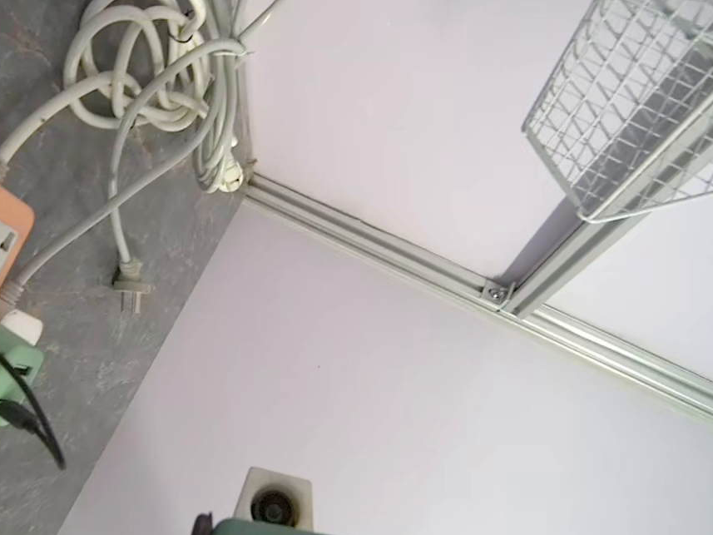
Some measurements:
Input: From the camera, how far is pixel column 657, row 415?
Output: 82.5 cm
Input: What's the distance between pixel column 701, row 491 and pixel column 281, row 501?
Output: 75.5 cm
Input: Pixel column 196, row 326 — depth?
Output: 74.8 cm
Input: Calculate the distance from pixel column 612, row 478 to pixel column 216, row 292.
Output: 55.7 cm
